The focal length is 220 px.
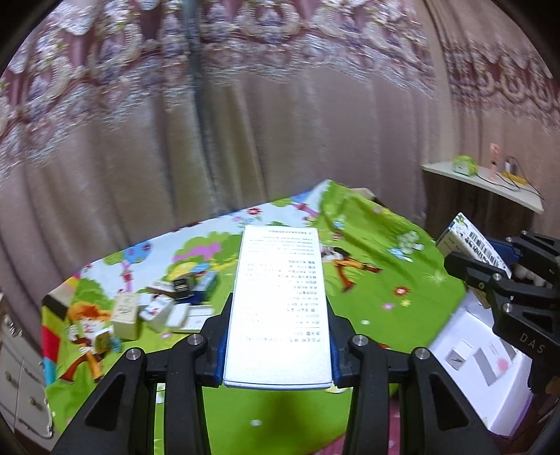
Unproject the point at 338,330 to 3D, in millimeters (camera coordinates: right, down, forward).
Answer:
(26, 37, 82)

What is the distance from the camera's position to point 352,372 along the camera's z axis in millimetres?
63

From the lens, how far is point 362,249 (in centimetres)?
48.8

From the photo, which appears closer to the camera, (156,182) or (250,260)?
(250,260)

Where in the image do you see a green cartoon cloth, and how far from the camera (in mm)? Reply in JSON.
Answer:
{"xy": [385, 245], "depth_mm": 470}

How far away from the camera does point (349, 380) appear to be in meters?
0.062

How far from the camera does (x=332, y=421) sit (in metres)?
0.188

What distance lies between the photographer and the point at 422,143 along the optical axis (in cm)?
79.8

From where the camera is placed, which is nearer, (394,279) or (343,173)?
(394,279)

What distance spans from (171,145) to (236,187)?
249 millimetres

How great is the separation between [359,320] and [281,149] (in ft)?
1.839

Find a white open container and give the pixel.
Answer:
(490, 368)

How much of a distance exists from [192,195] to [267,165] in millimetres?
256

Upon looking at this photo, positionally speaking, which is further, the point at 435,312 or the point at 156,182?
the point at 156,182

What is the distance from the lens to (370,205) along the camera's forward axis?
0.503 meters

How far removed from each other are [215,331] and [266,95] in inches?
26.70

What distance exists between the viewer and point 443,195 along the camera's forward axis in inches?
42.81

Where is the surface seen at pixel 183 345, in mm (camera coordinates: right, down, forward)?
(-35, 39, 69)

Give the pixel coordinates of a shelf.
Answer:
(483, 182)

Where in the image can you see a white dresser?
(18, 368)

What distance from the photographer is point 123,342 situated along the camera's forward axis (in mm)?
325
